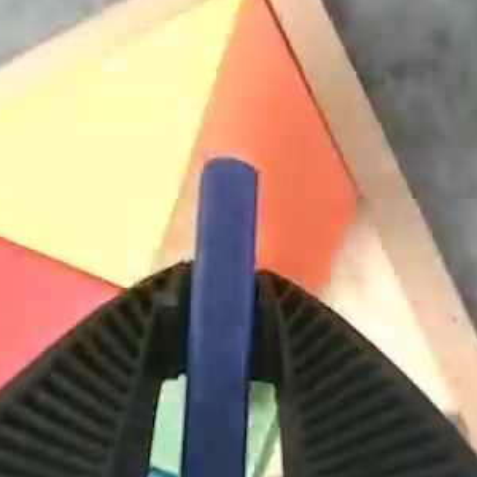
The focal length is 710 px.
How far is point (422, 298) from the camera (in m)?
0.15
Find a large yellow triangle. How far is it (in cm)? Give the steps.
Pixel: (72, 172)
Edge pixels: (55, 77), (155, 250)
Span in pixels = √((155 - 55)² + (250 - 77)²) = 200 px
Physical span ≈ 4.4 cm
Distance = focal length · physical span / span in pixels = 710 · 4.4 / 200 = 15.6 cm
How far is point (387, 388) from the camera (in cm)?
9.7
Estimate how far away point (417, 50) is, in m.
0.15
